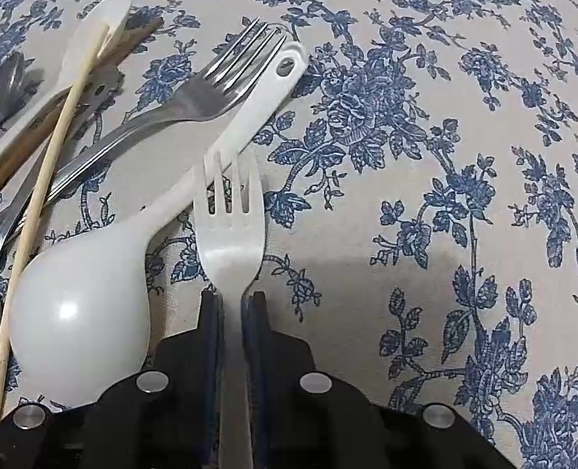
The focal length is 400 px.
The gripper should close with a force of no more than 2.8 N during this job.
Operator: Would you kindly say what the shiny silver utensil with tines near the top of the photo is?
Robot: A fork
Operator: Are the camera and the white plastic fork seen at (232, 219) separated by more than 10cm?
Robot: Yes
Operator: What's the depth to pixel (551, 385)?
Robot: The camera is 12.6cm from pixel (551, 385).
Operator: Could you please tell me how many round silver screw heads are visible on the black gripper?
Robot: Four
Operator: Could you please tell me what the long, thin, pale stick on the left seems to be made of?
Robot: It seems to be made of wood or bamboo.
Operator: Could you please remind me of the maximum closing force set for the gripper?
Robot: 2.8 N
